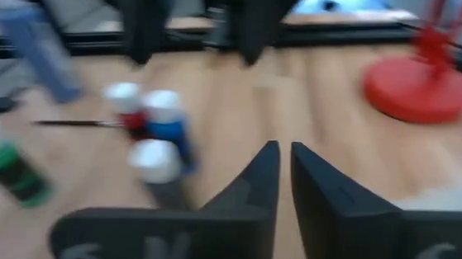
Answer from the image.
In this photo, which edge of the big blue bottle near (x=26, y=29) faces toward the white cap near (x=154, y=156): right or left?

right

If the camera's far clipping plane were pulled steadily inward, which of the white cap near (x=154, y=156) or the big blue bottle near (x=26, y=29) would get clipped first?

the big blue bottle

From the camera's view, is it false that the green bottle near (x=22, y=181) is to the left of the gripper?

no

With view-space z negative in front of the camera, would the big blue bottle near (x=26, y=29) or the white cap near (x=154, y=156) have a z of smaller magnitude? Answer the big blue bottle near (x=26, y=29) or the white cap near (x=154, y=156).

the white cap

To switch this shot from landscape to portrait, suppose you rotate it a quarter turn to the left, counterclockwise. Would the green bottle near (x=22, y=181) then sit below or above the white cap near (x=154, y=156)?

below

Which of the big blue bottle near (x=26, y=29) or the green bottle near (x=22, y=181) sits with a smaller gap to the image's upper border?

the big blue bottle

